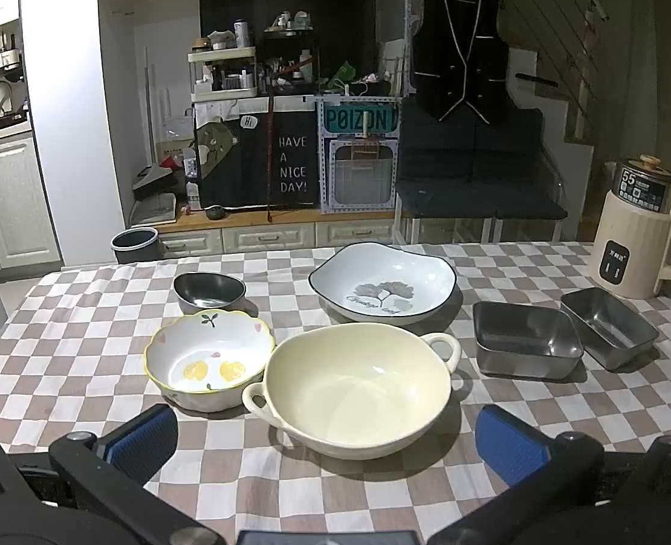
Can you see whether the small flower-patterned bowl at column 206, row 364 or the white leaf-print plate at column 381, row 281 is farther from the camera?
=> The white leaf-print plate is deeper.
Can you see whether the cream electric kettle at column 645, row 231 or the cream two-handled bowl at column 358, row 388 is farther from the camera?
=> The cream electric kettle is deeper.
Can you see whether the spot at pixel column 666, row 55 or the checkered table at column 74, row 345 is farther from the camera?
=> The spot at pixel column 666, row 55 is deeper.
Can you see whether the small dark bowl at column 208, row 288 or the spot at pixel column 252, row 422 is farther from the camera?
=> The small dark bowl at column 208, row 288 is deeper.
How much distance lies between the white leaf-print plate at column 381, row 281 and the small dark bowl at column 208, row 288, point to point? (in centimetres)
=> Around 26 cm.
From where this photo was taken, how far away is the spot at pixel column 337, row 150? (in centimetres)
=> Estimated at 213 cm.
